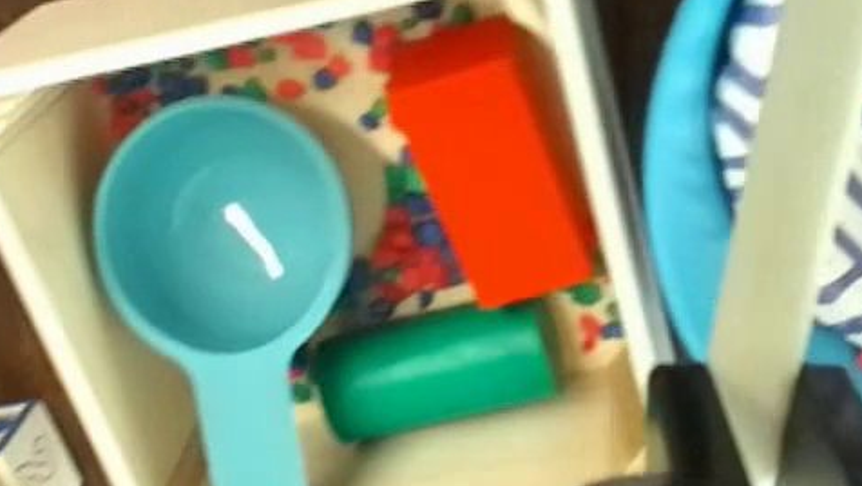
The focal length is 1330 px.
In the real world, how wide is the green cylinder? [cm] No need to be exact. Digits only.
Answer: 3
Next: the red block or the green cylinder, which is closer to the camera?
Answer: red block
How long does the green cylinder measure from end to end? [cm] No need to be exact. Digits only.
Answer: 6
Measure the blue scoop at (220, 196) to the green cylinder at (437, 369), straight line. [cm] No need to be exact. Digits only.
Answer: 7
